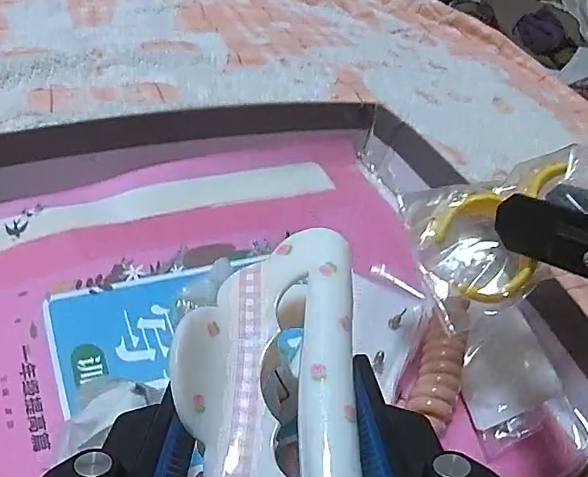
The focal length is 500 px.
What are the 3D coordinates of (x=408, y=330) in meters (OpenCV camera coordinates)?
(0.047, 0.037, 0.196)

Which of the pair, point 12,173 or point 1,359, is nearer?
point 1,359

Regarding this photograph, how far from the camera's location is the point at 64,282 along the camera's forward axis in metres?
0.189

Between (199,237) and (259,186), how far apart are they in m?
0.053

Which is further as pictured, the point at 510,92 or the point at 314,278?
the point at 510,92

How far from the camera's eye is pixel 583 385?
7.38 inches

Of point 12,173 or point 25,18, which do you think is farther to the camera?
point 25,18

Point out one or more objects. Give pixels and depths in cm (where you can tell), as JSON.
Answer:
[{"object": "peach coil hair tie", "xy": [441, 377]}, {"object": "tray", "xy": [102, 127], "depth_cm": 22.5}]

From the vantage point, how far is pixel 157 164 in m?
0.249

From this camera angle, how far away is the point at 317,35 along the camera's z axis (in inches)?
18.78

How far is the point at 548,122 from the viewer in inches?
17.25

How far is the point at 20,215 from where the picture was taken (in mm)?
211

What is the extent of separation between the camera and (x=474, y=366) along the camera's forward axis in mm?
191

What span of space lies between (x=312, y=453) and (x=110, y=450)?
0.038 m

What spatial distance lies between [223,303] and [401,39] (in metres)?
0.499

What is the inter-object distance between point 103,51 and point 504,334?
354 mm

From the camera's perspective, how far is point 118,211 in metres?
0.227

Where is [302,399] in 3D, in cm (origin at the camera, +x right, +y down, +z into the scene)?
(0.2, 3.2, 9.5)
